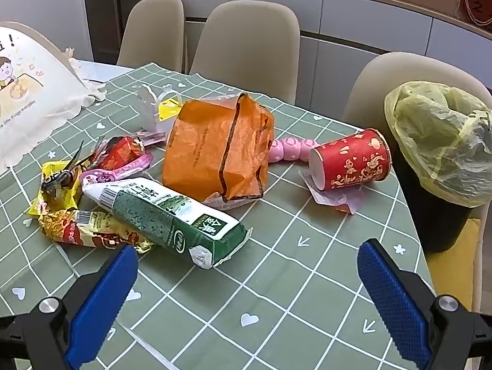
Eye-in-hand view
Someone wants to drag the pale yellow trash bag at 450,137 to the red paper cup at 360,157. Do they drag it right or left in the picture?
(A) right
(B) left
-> B
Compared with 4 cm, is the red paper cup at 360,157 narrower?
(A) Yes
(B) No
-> B
